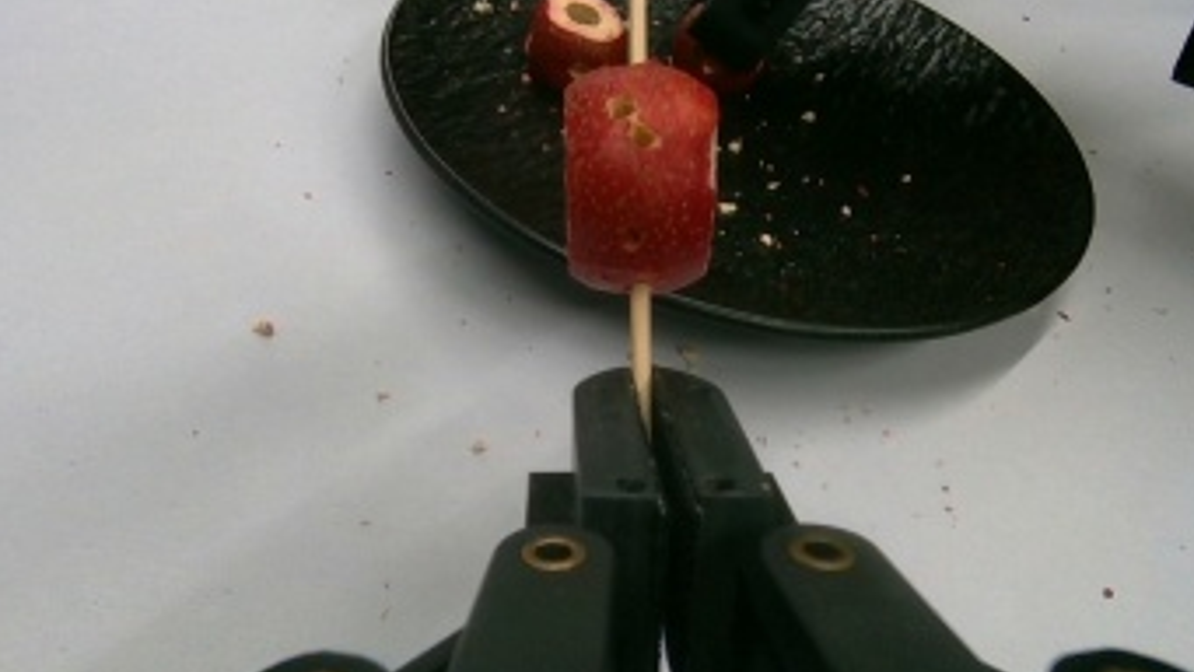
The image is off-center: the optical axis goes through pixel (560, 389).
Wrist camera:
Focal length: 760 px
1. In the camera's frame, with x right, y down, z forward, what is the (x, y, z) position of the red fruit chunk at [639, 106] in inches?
0.4, -1.3, 3.6
